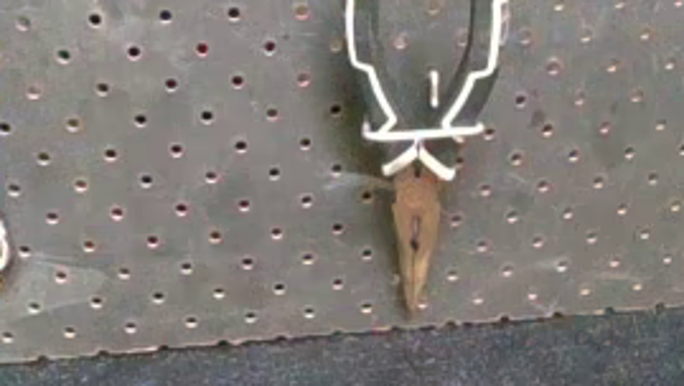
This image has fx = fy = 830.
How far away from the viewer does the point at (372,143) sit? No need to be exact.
354 millimeters
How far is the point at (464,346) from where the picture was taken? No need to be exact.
376 millimeters
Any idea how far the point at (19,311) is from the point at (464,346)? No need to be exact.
197 millimeters
